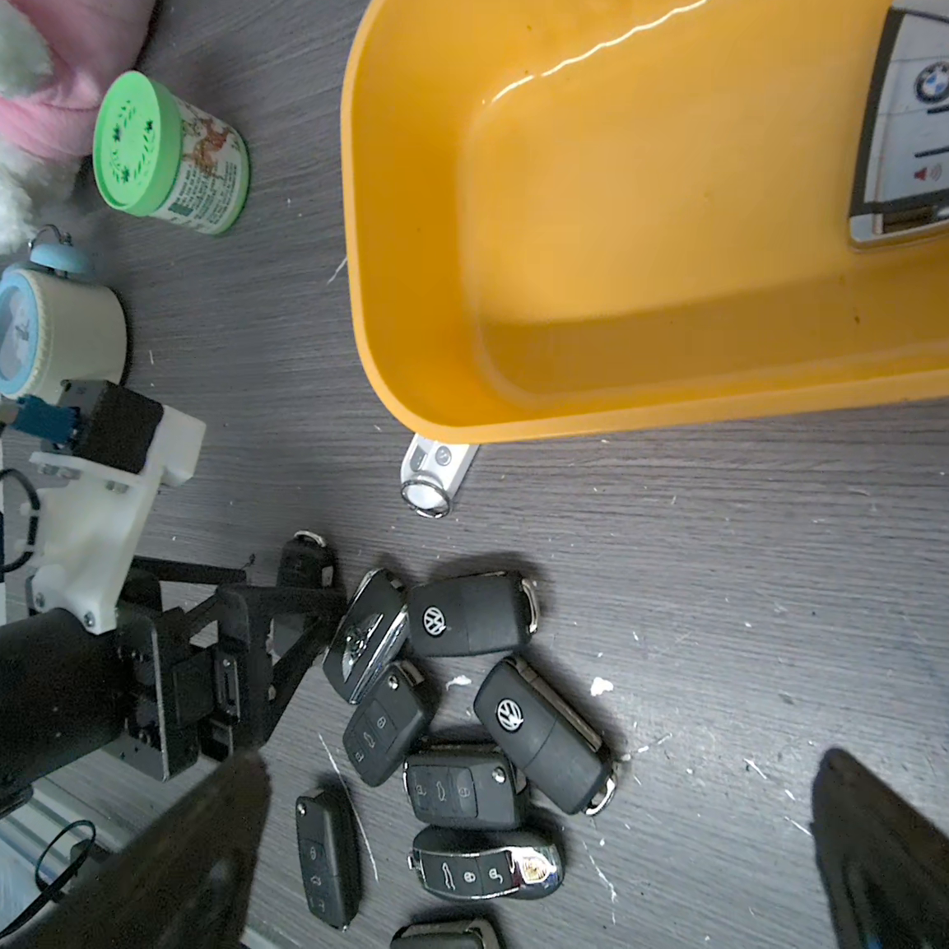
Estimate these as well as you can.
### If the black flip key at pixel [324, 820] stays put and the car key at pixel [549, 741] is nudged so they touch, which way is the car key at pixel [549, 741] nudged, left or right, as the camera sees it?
left

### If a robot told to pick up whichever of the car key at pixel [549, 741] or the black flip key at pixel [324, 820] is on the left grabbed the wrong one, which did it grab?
the car key

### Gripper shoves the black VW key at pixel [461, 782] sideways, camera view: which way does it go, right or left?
left

